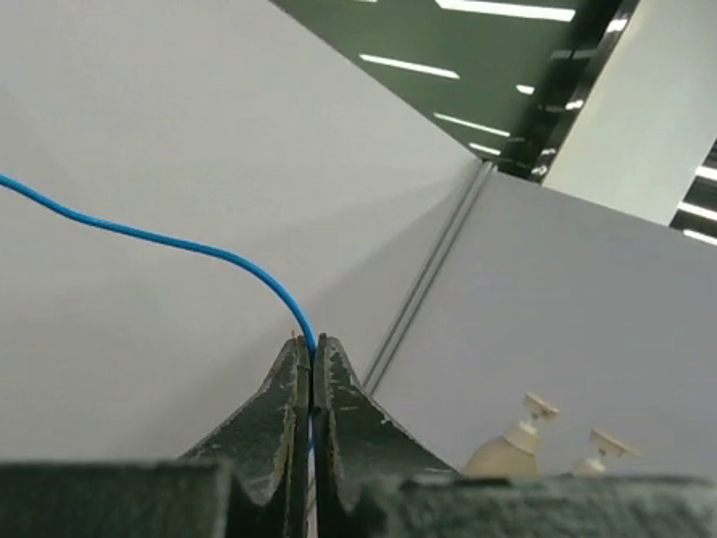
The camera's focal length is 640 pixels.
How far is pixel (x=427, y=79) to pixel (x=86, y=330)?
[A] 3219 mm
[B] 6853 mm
[A]
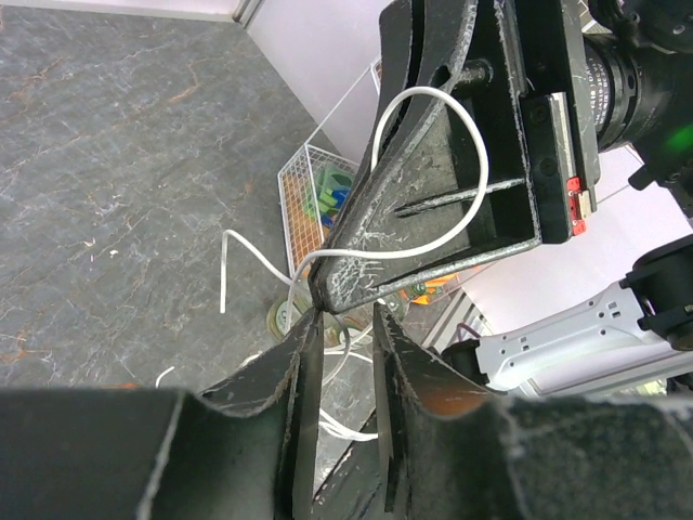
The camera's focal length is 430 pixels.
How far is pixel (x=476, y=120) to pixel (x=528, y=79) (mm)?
21 mm
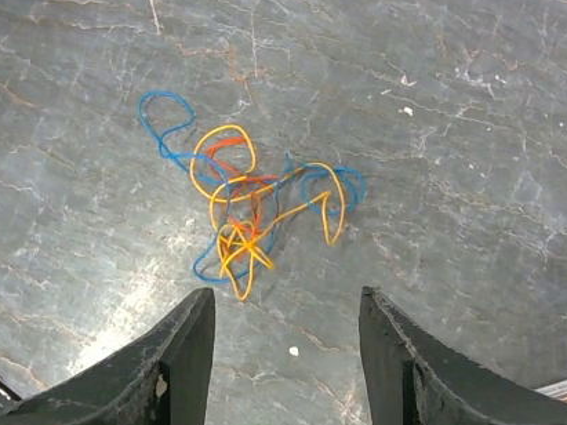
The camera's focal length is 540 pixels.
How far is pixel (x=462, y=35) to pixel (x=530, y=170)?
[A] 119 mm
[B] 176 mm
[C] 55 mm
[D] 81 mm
[A]
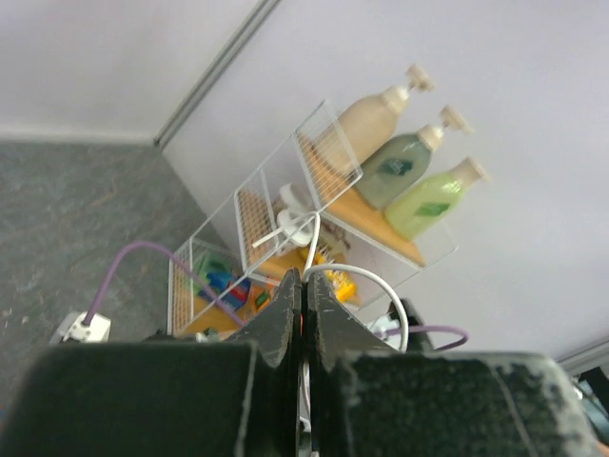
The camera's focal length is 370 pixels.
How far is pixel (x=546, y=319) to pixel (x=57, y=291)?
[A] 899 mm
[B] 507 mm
[A]
